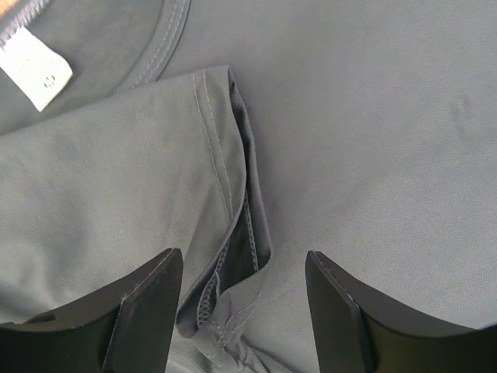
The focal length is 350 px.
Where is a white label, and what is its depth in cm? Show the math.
Pixel: (37, 69)
Endpoints: (7, 41), (58, 92)
Size in pixels = √((58 − 7)² + (92 − 41)²) = 72 px
True size ≈ 3.2 cm
Depth = focal length × true size ÷ size in pixels = 350 × 3.2 ÷ 72 = 15.6 cm
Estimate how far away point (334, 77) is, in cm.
17.4
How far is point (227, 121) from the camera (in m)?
0.173
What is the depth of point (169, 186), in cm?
17.6
